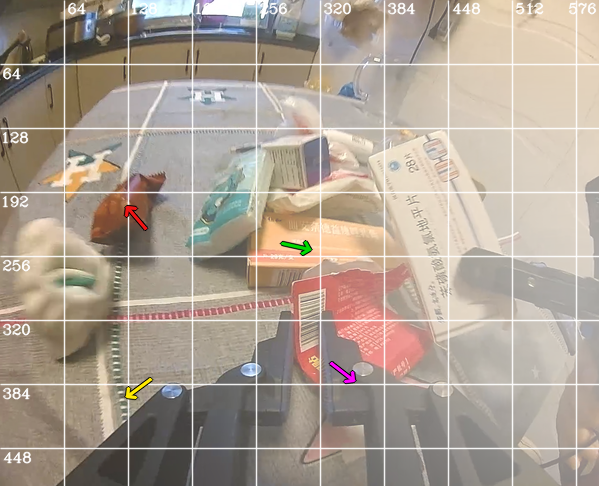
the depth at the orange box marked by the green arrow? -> 15.1 cm
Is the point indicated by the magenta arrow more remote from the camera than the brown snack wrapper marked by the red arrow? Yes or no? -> No
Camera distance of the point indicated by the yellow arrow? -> 8.7 cm
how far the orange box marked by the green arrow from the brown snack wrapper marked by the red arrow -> 11.4 cm
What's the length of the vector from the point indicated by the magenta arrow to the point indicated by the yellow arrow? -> 10.7 cm
